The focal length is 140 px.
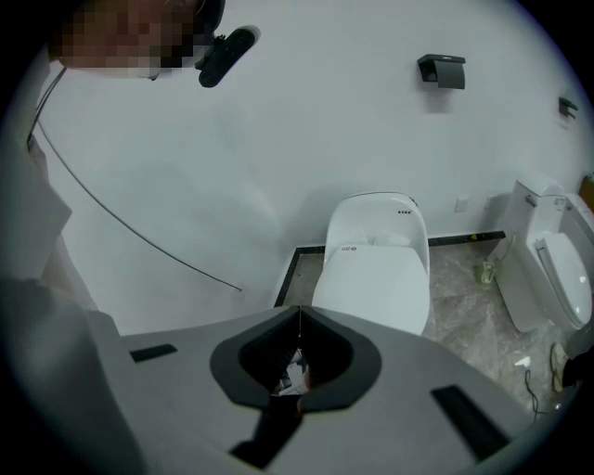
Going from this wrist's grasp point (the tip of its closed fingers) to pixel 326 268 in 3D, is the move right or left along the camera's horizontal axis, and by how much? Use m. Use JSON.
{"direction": "right", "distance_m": 0.115}

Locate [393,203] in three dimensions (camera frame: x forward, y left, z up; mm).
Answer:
(451, -343, 126)

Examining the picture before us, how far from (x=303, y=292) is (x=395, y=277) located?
2.397 ft

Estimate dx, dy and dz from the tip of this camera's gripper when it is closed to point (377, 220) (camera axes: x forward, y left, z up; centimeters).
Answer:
(41.0, -31.4, 12.4)

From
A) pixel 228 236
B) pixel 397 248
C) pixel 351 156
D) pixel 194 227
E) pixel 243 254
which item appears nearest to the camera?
pixel 397 248

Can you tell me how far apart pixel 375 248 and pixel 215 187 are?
80.0cm

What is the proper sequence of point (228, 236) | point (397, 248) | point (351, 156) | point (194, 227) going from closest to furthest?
point (397, 248)
point (194, 227)
point (351, 156)
point (228, 236)

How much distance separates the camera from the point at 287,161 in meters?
0.733

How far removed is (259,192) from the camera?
931mm

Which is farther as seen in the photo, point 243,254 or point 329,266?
point 243,254

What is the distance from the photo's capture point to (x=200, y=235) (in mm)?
556

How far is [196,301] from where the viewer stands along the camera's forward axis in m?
0.496

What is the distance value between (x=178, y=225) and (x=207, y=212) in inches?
5.98

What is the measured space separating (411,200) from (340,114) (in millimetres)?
479

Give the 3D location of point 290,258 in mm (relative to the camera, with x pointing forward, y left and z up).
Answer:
(1186, 87, -174)

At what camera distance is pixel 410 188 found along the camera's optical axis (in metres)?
0.624

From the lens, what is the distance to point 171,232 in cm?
44.1

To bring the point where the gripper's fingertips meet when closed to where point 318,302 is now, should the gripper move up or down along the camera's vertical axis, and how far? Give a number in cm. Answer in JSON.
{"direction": "down", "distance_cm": 18.2}

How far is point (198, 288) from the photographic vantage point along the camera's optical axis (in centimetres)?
51.5

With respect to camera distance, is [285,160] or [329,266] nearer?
[329,266]

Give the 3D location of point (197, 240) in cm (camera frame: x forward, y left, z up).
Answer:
(53.9, 45.5, -1.2)

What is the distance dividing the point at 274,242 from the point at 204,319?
65.8 cm

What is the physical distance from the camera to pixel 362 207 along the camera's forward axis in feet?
1.709

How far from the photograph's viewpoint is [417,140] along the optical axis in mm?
453

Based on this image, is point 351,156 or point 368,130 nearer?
point 368,130

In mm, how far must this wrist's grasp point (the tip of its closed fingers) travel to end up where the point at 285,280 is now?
1026

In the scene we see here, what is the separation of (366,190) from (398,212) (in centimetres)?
32.0
